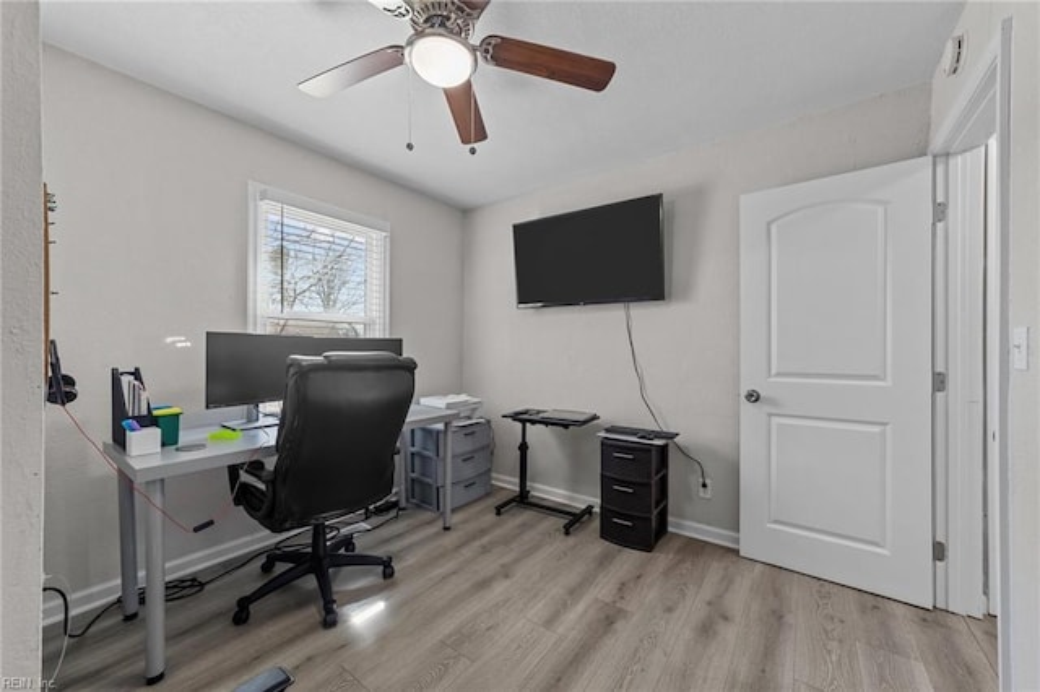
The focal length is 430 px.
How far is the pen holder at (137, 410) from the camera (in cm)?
176.6
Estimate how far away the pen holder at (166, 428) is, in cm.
184.7
